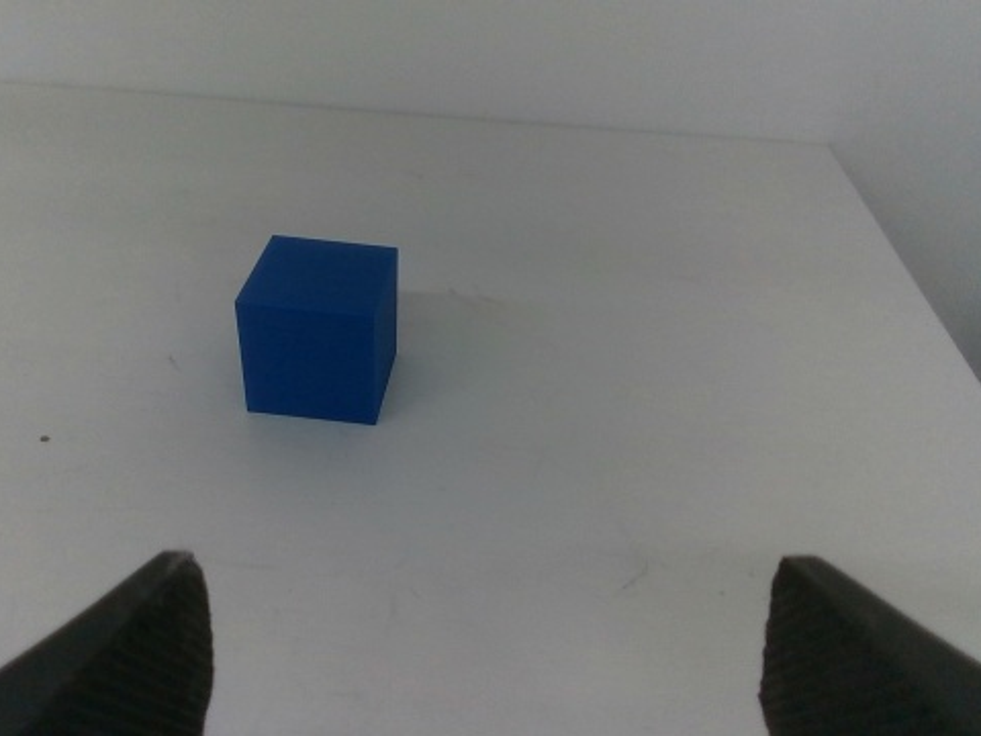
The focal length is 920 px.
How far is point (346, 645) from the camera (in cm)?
28.5
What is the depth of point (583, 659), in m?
0.287
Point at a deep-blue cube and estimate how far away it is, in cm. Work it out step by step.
Pixel: (315, 299)
Edges: (306, 415), (324, 243)
Size in pixels = sqrt((324 - 306)**2 + (415 - 243)**2) = 173 px
Physical size ~ 7.0 cm
Depth = focal length * physical size / size in pixels = 920 * 7.0 / 173 = 37.2 cm
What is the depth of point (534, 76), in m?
0.619
